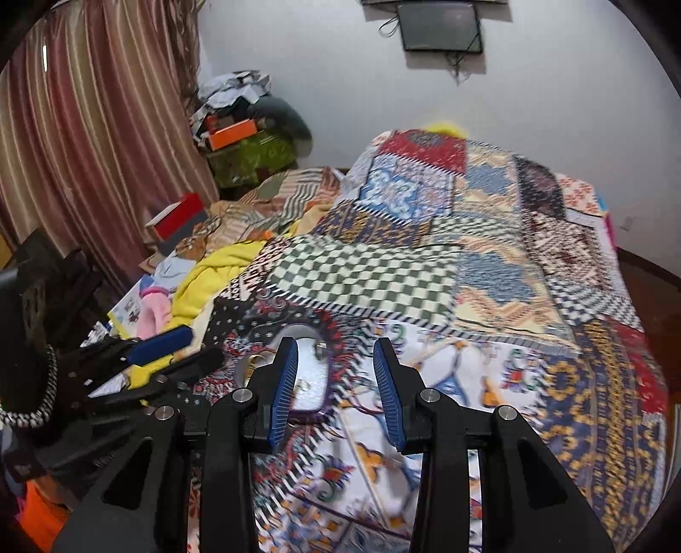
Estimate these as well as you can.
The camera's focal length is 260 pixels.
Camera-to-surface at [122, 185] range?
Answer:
118.5 cm
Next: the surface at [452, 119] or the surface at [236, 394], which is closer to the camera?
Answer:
The surface at [236, 394]
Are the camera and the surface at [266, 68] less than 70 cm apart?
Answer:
No
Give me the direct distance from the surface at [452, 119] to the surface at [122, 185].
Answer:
197.4 cm
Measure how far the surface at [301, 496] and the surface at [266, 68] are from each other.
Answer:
199.8 cm
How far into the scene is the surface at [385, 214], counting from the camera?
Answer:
53.6 cm
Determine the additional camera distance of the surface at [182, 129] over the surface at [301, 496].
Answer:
118.5 cm
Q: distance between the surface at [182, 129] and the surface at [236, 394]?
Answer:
193.8 cm
